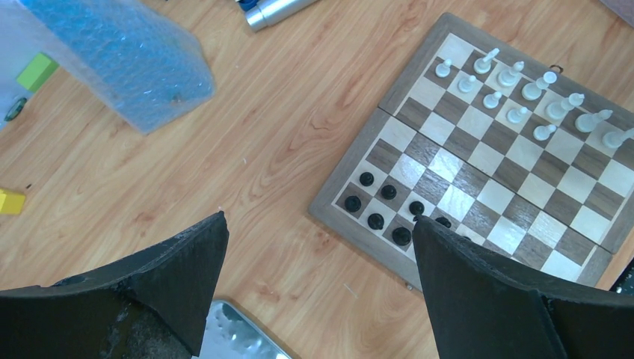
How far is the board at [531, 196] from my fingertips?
295 mm
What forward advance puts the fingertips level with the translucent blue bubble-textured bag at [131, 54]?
196 mm
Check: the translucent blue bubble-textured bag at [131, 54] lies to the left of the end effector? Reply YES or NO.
YES
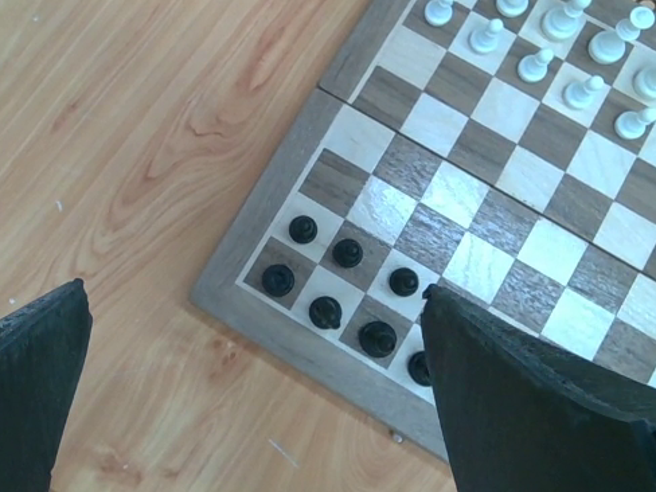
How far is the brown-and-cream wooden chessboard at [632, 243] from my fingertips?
269 mm
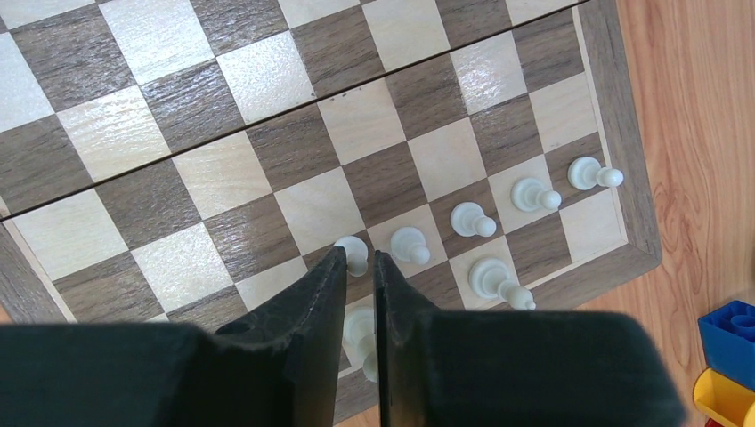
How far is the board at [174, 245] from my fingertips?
76 mm
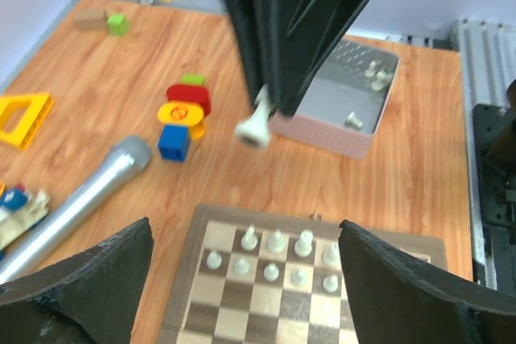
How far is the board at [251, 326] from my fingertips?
233 mm
